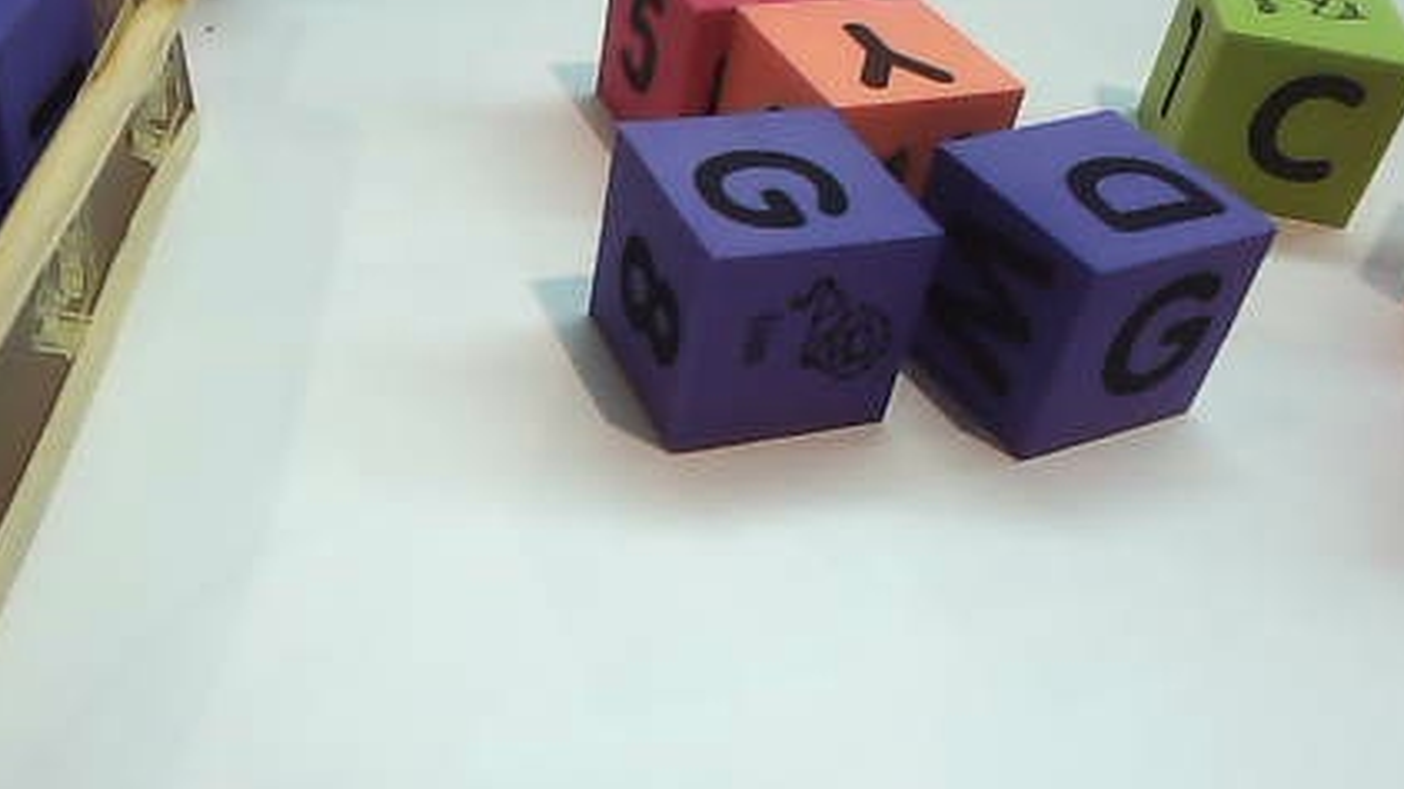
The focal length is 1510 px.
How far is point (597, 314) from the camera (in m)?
0.340
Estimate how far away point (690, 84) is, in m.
0.377
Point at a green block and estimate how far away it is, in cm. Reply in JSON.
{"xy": [1285, 84], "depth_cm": 39.2}
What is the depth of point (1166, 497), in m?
0.316
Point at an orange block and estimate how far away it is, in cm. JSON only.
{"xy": [886, 58], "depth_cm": 35.2}
